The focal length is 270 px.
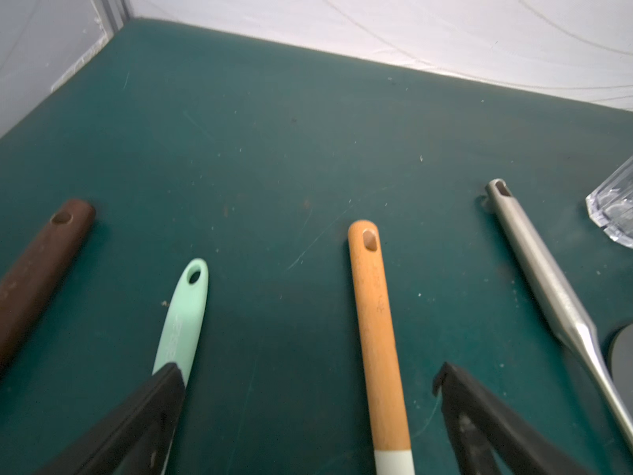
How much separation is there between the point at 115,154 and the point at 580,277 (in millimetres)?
381

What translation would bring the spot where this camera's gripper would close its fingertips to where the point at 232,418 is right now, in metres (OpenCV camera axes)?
(-0.039, 0.035, 0.035)

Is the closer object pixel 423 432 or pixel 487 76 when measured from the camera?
pixel 423 432

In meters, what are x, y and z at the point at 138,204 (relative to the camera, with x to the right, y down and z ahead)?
(-0.128, -0.022, 0.188)

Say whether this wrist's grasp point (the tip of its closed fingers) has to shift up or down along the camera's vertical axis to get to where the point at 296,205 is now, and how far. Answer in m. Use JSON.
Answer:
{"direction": "up", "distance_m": 0.071}

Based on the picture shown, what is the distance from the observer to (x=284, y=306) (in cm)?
16.5

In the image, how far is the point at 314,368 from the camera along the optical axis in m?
0.149

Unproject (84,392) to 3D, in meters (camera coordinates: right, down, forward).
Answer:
(-0.112, 0.070, 0.128)

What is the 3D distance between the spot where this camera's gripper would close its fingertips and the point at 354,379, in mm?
63

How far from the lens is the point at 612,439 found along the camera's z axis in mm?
154

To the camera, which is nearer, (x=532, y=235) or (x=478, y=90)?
(x=532, y=235)

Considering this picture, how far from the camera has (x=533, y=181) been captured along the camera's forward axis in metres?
0.270

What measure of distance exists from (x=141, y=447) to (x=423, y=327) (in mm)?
151

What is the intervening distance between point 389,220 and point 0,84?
37.8 centimetres

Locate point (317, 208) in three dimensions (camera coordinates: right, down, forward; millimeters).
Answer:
(1, -22, 210)

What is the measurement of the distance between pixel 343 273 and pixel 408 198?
9.4 cm

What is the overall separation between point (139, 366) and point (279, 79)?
294 mm

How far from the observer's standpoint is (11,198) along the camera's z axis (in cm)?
17.7

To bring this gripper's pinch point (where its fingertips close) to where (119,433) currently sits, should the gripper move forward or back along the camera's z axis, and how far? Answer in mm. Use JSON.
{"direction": "back", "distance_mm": 31}

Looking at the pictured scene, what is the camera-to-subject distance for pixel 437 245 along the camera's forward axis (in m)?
0.209

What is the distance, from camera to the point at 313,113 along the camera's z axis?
279 millimetres

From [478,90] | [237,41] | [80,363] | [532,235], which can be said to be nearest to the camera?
[80,363]

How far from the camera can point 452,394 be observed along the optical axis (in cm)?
9.2

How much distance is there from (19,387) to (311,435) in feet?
0.464

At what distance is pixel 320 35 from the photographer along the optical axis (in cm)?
34.0

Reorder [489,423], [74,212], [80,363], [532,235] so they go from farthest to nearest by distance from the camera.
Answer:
[532,235] → [74,212] → [80,363] → [489,423]
